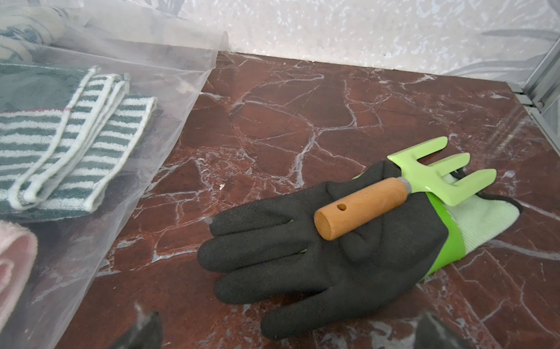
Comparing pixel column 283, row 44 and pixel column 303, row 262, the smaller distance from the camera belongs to pixel column 303, row 262.
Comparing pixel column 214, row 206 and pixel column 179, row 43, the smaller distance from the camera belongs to pixel column 214, row 206.
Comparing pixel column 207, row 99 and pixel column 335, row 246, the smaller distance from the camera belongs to pixel column 335, row 246.
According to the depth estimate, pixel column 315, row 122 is 293 mm from the camera.
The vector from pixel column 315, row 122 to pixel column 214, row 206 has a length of 147 mm.
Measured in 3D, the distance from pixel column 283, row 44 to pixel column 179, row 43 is 167 mm.
